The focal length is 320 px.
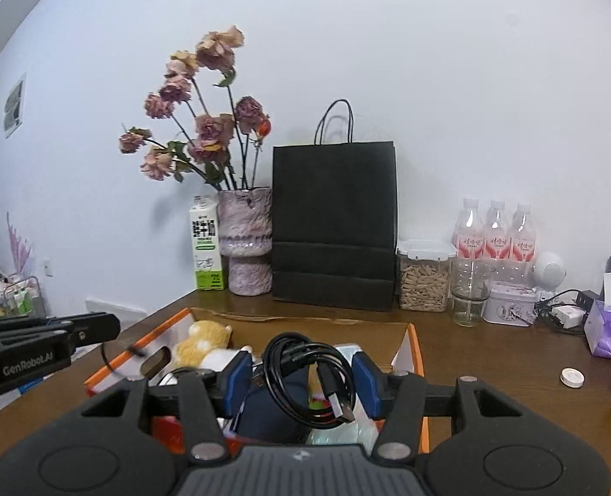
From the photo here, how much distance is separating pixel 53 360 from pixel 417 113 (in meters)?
0.716

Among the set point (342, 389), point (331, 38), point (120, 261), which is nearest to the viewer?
point (342, 389)

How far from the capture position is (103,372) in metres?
0.278

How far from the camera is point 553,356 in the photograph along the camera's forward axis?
1.246 feet

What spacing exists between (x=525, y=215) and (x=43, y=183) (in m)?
1.862

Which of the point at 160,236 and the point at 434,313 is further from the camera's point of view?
the point at 160,236

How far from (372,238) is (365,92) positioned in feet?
1.111

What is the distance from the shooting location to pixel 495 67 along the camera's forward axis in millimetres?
528

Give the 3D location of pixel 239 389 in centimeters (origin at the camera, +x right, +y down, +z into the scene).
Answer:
(-2.3, 4.9, 10.1)

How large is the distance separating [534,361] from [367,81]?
646mm

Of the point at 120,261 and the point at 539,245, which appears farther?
the point at 120,261

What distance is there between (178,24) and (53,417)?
104.3 centimetres

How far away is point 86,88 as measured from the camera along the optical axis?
0.925 metres

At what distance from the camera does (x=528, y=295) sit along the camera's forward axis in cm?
49.7

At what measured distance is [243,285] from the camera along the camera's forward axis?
721mm

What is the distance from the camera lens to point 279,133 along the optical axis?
72.8cm

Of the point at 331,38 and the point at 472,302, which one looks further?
the point at 331,38

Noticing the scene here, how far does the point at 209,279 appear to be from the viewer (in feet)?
2.507

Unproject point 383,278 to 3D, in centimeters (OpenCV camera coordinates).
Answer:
(15.2, 5.8, 60.1)

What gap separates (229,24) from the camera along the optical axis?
27.60 inches

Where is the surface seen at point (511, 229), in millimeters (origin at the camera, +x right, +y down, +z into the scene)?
(441, -53, 579)

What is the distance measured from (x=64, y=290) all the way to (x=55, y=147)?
0.701 metres

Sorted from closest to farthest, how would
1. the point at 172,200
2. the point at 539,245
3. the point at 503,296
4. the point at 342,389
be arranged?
the point at 342,389
the point at 503,296
the point at 539,245
the point at 172,200
